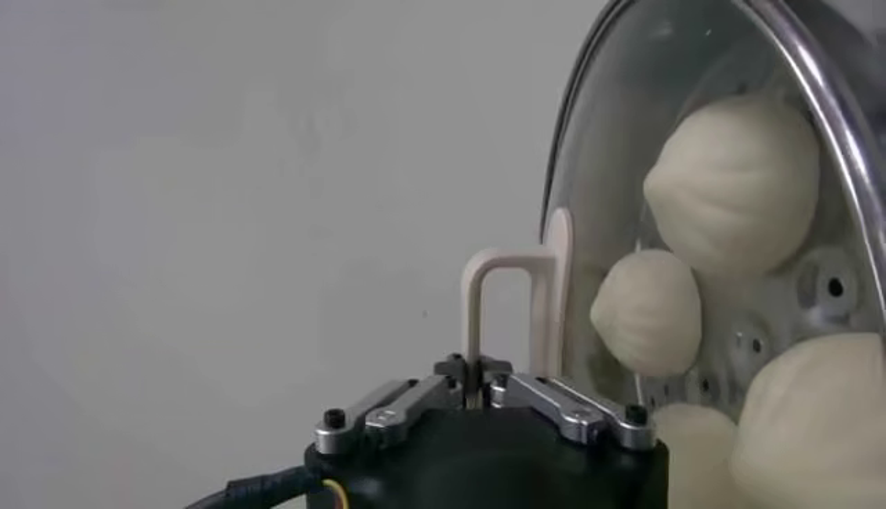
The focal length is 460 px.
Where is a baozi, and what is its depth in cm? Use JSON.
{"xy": [647, 304], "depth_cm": 27.2}
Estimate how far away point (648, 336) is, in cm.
27.4
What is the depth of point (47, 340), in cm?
52.6
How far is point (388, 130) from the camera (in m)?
0.517
